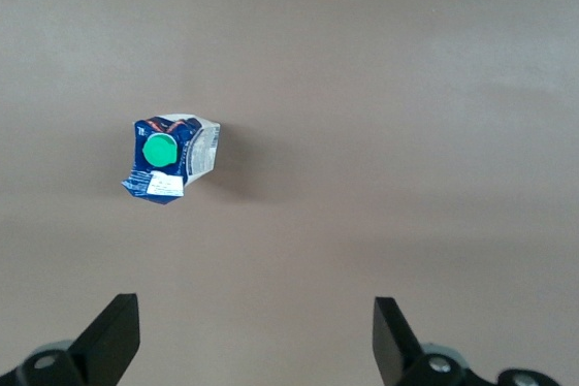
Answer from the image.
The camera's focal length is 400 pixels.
Query: Move the end effector until it points at the milk @ (168, 161) — how far in each direction, sideways and vertical in cm? Number only. Positive means left and up.
Result: +10.4, +3.2
Query: how far forward must the claw go to be level with the milk @ (168, 161)
Use cm. Number only.
Result: 24.1
